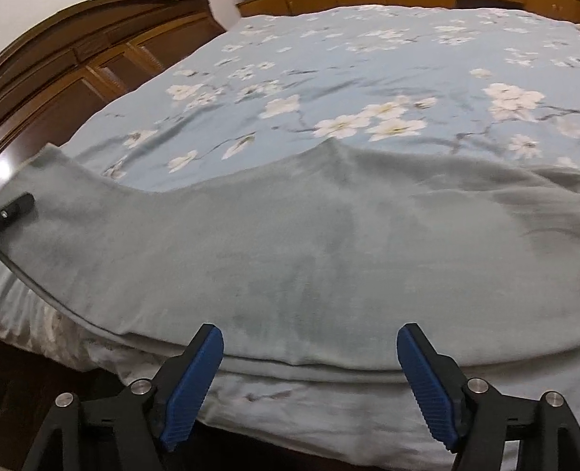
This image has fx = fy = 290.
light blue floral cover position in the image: (382, 67)
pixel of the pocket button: no pocket button visible
